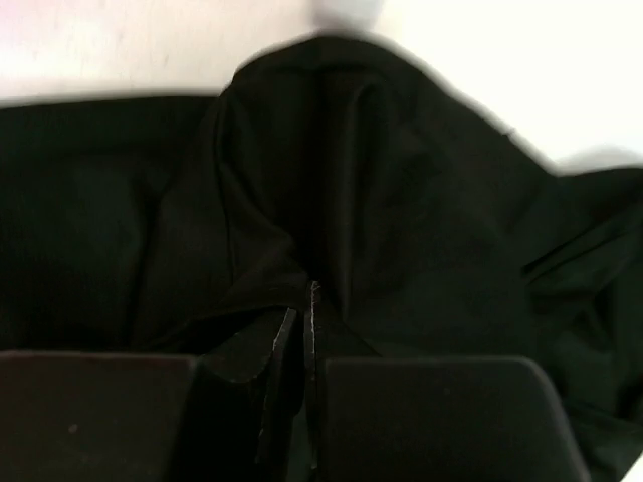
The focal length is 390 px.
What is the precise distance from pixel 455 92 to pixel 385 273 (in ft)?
0.347

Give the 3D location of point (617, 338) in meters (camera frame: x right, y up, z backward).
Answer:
(0.174, -0.054, -0.229)

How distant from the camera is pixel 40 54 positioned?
195 millimetres

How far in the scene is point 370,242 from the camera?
193 mm

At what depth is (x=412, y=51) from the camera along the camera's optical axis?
0.206 meters

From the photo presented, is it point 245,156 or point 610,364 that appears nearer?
point 245,156

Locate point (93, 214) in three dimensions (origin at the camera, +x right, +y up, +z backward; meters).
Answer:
(-0.118, 0.017, -0.202)

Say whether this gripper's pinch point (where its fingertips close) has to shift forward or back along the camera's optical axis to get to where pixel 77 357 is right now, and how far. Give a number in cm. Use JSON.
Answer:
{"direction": "back", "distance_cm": 11.6}

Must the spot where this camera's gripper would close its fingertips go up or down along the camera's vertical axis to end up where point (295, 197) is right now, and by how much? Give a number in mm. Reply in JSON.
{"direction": "up", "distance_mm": 40}

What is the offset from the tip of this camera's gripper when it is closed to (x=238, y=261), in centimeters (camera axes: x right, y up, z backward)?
(-3.5, 0.9, -4.5)

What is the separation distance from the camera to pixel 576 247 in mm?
220

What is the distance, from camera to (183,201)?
0.646 ft

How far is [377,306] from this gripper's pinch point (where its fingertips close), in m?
0.057

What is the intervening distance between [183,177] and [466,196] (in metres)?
0.147

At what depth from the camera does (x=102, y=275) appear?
20.5cm

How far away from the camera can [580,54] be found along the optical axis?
0.692 feet

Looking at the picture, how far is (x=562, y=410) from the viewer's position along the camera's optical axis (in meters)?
0.031

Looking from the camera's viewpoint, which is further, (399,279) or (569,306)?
(569,306)

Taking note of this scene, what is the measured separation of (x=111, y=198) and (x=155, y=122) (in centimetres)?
4.6

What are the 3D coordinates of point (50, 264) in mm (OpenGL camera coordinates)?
(-141, -9, -202)

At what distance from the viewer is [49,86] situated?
19.8 cm

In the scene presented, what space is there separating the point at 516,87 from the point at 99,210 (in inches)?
9.11

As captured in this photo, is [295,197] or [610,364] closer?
[295,197]

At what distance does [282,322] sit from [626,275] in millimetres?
225

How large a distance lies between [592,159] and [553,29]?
7.4 centimetres
